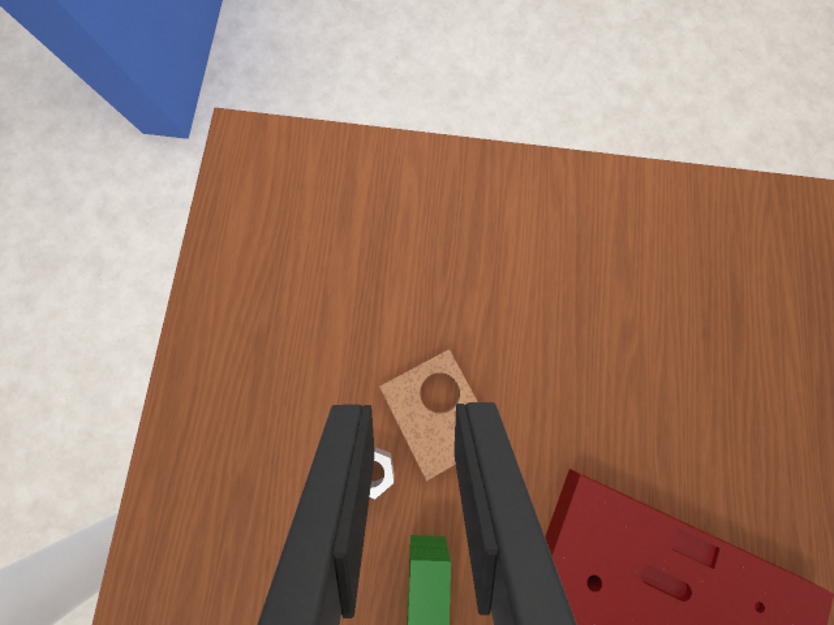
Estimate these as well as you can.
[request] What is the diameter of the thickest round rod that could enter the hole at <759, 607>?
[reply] Approx. 0.008 metres.
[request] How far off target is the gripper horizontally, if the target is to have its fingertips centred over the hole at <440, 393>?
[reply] Approx. 0.026 metres.
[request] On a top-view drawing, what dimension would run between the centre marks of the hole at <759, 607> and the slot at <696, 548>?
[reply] Approx. 0.059 metres.
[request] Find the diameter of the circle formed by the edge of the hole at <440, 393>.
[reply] Approx. 0.034 metres.
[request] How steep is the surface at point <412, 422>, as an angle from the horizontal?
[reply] Approx. 0°.
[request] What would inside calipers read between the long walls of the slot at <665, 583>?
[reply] Approx. 0.013 metres.
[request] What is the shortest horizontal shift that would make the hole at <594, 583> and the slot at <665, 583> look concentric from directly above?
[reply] Approx. 0.054 metres.
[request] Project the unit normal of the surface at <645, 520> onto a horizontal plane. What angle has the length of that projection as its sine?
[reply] Approx. 0°.
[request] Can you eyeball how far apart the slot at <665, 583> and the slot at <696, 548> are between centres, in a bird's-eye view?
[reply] Approx. 0.035 metres.
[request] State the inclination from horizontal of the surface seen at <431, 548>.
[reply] Approx. 90°.
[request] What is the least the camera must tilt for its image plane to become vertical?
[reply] Approx. 80°.
